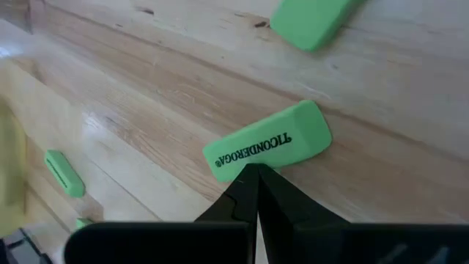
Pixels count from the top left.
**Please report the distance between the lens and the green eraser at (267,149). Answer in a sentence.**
Looking through the camera, the green eraser at (267,149) is about 102 millimeters away.

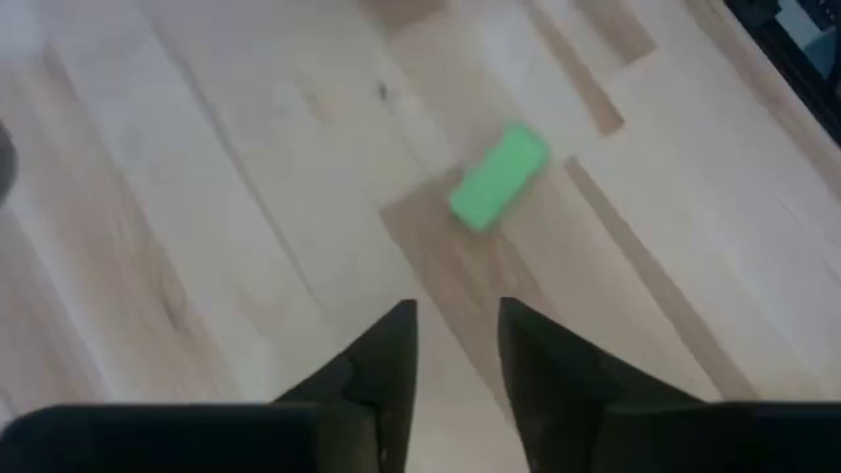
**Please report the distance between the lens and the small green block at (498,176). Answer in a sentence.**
Looking through the camera, the small green block at (498,176) is about 196 millimeters away.

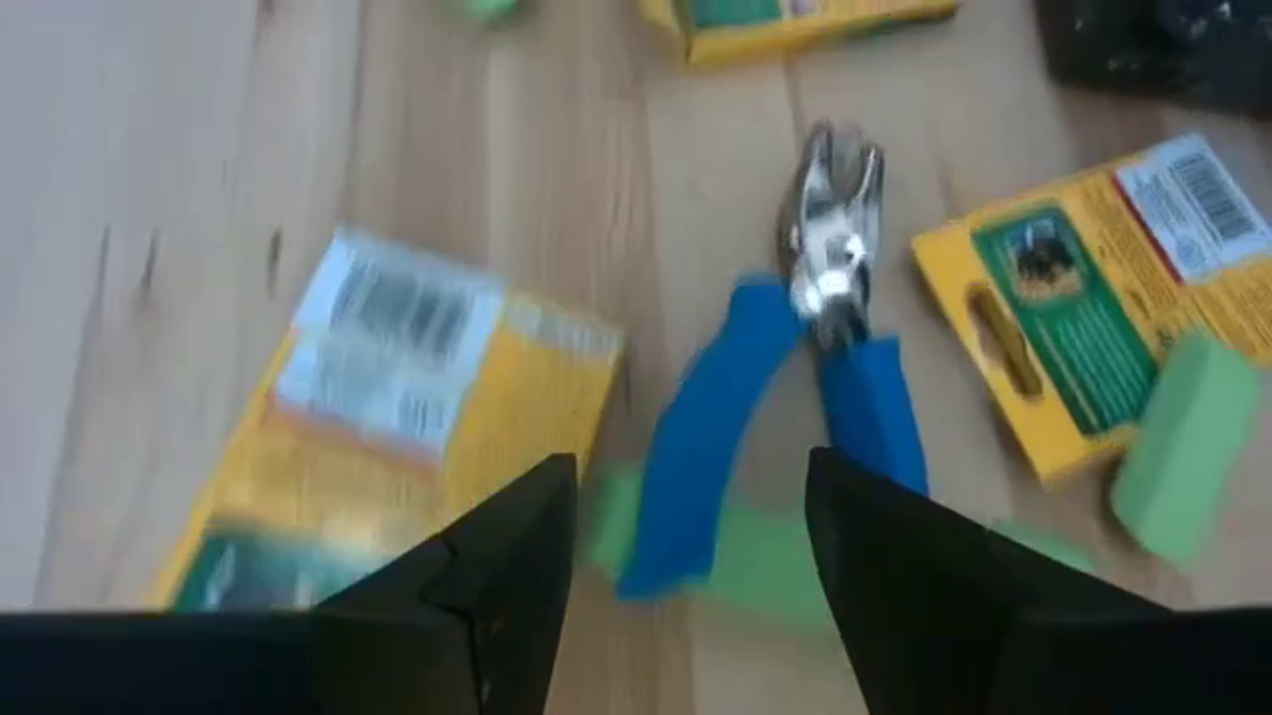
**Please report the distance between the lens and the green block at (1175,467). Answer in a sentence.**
Looking through the camera, the green block at (1175,467) is about 165 millimeters away.

